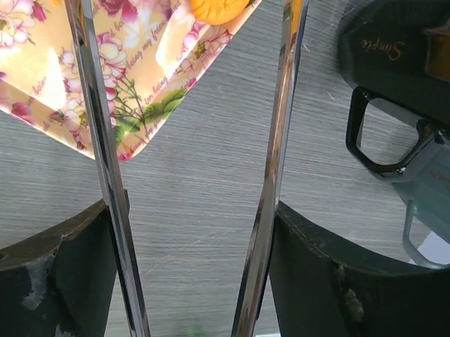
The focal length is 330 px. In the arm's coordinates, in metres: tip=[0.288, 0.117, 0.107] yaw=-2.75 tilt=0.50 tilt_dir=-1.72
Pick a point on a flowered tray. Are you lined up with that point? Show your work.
Flowered tray: pixel (3, 41)
Spot straight below the gripper: (160, 132)
Error right in the image ≈ -0.085 m
Error up in the image ≈ 0.064 m
Image right, in the arm's axes = (cos(yaw), sin(yaw)) = (cos(-2.75), sin(-2.75)) = (-0.924, -0.382)
Image up, in the arm's axes = (-sin(yaw), cos(yaw)) = (0.382, -0.924)
Move = error right · image right + error up · image up = -0.085 · (-0.924, -0.382) + 0.064 · (0.382, -0.924) = (0.103, -0.027) m
New position = tip + move = (0.288, 0.117) + (0.103, -0.027) = (0.391, 0.090) m
Distance to move = √(0.103² + (-0.027)²) = 0.106 m
Lined up (within 0.02 m)? 0.106 ≥ 0.02, so no
